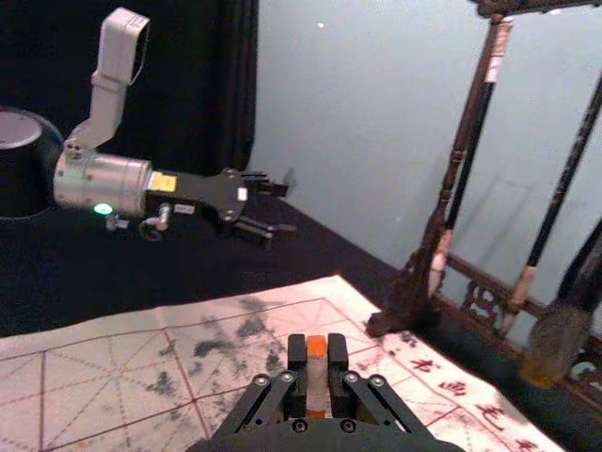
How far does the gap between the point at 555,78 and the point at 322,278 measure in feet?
1.17

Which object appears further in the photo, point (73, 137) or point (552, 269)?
point (552, 269)

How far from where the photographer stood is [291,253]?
1.917 feet

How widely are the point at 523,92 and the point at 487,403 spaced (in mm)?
332

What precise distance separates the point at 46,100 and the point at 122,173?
0.67 metres

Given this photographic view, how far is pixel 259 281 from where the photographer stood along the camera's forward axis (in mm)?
486

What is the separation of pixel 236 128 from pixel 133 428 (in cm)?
81.3

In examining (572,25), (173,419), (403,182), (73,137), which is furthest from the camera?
(403,182)

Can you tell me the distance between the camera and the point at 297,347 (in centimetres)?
14.8

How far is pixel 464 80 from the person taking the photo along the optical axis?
1.560 feet

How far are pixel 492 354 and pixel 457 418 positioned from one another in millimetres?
129

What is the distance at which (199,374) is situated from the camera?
1.033 ft

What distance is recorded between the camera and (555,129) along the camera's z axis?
0.39m

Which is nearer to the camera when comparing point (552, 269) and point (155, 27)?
point (552, 269)

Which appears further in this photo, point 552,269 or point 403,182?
point 403,182

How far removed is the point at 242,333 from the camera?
37.8 cm

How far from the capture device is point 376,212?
2.035 ft

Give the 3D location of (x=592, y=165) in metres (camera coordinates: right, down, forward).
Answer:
(0.292, -0.061, 0.364)

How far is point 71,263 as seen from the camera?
45.4 cm

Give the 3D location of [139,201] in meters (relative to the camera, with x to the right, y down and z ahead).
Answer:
(-0.150, -0.023, 0.348)

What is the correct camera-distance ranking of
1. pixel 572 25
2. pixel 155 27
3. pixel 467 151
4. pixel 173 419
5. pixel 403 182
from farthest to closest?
1. pixel 155 27
2. pixel 403 182
3. pixel 572 25
4. pixel 467 151
5. pixel 173 419

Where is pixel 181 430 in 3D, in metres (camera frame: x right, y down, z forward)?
(-0.084, 0.146, 0.262)

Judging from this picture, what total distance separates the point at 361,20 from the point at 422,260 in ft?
1.47
